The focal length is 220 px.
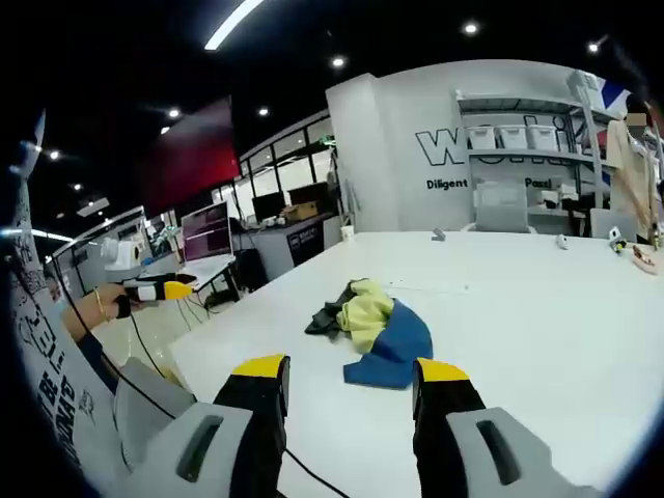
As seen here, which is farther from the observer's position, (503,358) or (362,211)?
(362,211)

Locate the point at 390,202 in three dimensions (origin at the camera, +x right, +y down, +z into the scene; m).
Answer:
(0.612, -0.727, 2.727)

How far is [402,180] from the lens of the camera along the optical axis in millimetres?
2688

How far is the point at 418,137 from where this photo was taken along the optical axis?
237.2cm

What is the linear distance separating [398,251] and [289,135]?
13.413 ft

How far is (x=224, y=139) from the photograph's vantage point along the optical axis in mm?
638

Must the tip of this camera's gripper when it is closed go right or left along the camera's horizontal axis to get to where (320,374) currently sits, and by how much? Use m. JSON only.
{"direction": "left", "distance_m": 0.055}

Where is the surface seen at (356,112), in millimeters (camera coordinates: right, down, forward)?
(175, -1954, 2451)

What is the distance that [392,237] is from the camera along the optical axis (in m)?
1.162

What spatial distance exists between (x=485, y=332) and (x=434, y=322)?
0.121 m

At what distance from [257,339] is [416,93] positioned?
3.087m

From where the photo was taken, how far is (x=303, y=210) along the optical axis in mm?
2541

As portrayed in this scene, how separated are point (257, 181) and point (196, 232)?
14.819 ft

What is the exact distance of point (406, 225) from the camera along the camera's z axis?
287.8cm

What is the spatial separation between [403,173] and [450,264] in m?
2.287

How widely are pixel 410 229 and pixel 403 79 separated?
7.037 feet

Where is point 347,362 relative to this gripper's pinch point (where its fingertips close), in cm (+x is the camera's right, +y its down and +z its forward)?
(-0.4, 14.4, 26.2)

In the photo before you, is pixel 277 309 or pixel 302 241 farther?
pixel 302 241

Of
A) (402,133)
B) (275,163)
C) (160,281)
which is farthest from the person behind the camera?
(275,163)

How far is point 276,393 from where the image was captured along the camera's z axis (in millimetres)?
71

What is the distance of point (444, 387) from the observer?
71 mm

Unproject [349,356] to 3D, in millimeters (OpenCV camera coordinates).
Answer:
(12, 193, 407)

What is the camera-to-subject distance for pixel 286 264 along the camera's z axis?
256.1 cm

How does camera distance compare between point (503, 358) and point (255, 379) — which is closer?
point (255, 379)

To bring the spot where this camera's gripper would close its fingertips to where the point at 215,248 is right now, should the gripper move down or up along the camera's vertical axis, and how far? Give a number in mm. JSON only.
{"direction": "up", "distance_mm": 101}

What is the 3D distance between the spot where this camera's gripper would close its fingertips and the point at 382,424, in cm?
22.6

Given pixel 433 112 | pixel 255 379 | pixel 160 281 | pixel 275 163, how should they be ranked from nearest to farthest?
pixel 255 379, pixel 160 281, pixel 433 112, pixel 275 163
